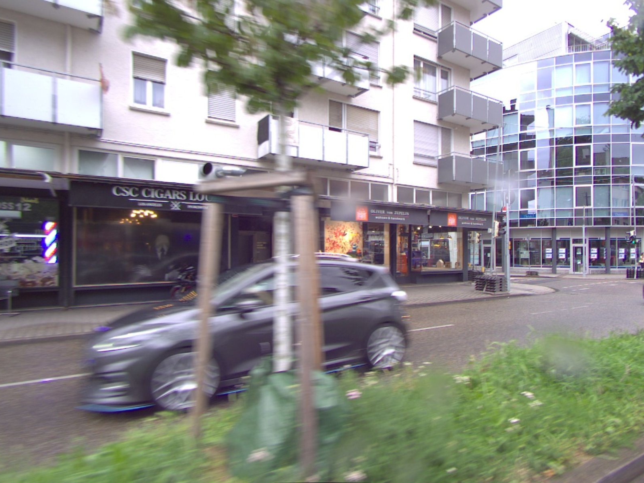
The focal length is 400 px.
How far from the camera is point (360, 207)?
43.3ft

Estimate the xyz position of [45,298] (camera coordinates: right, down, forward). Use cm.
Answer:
(-745, 146, 1077)

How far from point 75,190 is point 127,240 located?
9.43 ft

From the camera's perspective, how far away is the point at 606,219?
29508 millimetres

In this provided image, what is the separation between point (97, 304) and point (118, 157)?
159 inches

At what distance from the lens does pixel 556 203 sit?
101ft

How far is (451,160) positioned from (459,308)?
33.4 ft

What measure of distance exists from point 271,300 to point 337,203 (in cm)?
862

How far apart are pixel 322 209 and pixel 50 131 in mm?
8633

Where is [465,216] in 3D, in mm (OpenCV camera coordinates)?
(5890, -964, 16159)

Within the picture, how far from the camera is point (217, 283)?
2.37 metres

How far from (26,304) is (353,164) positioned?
11.0 metres

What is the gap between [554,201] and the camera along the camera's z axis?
101ft

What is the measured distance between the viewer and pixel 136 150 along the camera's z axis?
11.7 m

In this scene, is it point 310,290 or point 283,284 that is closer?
point 283,284

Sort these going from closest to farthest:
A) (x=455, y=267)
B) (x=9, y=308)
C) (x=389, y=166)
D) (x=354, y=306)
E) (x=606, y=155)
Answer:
1. (x=354, y=306)
2. (x=9, y=308)
3. (x=389, y=166)
4. (x=455, y=267)
5. (x=606, y=155)

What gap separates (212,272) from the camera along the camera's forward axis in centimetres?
236

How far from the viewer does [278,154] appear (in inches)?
92.2

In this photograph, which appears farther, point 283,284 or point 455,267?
point 455,267

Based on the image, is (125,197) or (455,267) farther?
(455,267)

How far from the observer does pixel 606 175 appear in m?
29.5

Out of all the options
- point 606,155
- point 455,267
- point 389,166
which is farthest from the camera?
point 606,155

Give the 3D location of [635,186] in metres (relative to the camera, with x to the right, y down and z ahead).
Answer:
(24.74, -4.20, 30.97)
